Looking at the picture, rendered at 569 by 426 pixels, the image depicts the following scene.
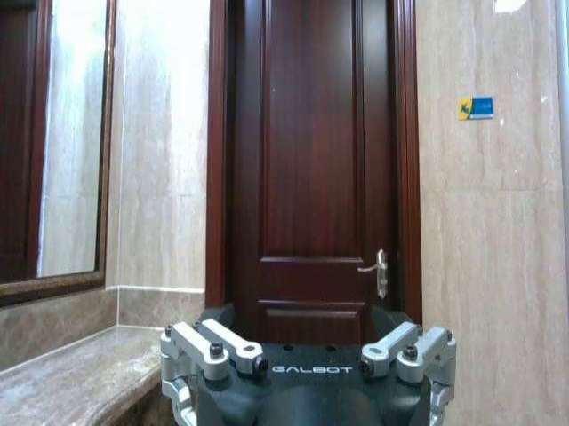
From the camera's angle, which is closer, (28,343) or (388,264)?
(28,343)

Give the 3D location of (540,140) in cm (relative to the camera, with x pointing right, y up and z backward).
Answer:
(91.6, 20.4, -105.5)

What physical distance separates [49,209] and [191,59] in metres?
0.756

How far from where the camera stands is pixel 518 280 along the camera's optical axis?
40.31 inches

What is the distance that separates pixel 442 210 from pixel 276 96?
751mm

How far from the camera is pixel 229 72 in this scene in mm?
1214

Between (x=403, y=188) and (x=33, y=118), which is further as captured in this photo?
(x=33, y=118)

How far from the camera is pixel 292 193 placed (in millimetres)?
1223

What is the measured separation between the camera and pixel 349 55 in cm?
124.0

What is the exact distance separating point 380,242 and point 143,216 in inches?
37.91

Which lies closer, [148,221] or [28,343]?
[28,343]

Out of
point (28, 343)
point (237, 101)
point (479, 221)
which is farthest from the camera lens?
point (237, 101)

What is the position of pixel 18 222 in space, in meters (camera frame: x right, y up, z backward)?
(-1.089, -0.023, -1.147)

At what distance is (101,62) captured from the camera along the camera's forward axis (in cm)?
108.5

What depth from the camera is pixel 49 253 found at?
1.174 metres

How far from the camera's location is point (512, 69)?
1.081 metres

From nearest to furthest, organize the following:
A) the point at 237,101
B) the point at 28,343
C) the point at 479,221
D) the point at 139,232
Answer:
the point at 28,343
the point at 479,221
the point at 139,232
the point at 237,101

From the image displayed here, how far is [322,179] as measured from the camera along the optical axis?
121.5cm

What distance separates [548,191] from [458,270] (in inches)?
15.14

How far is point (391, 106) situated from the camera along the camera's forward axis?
3.880ft

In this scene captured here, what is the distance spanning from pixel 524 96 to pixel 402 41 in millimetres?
473

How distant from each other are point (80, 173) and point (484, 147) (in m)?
1.600

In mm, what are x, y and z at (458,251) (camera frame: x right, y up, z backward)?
(611, -100, -1049)
